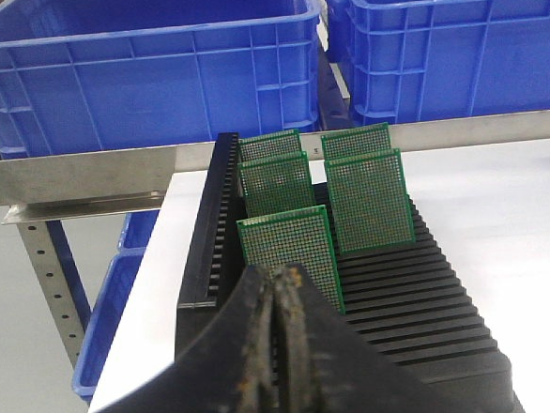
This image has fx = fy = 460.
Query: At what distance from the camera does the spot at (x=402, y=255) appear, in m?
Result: 0.35
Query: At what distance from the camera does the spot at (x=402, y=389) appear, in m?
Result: 0.07
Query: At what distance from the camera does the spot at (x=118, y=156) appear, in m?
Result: 0.58
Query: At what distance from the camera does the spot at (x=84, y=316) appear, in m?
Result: 0.90
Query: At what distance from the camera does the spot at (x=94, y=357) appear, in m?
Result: 0.85
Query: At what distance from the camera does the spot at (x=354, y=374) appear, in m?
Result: 0.07
